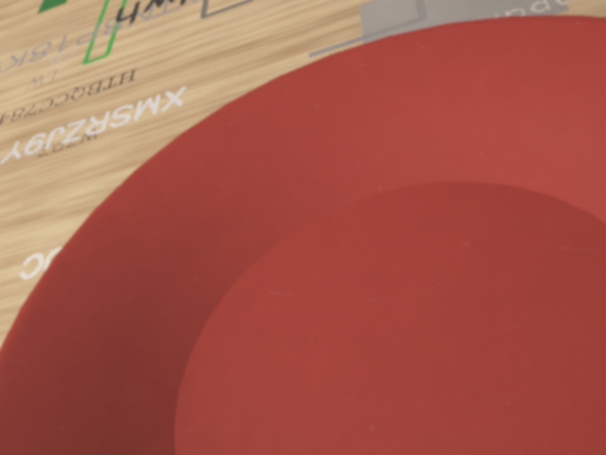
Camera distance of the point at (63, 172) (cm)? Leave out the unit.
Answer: 28.1
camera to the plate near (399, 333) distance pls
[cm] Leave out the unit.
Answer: 17.1
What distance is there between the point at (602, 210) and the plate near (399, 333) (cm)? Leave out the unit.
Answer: 5.6
